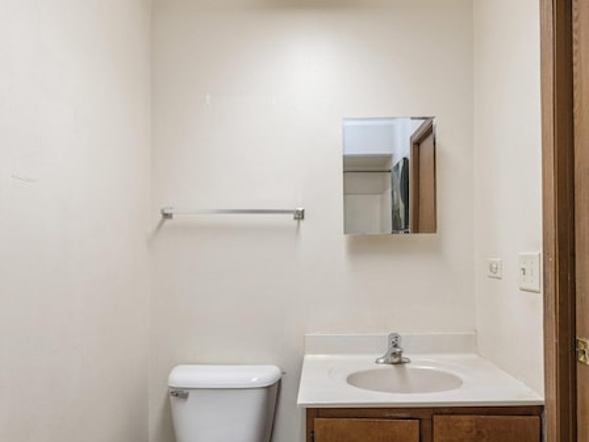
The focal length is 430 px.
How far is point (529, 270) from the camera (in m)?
1.37
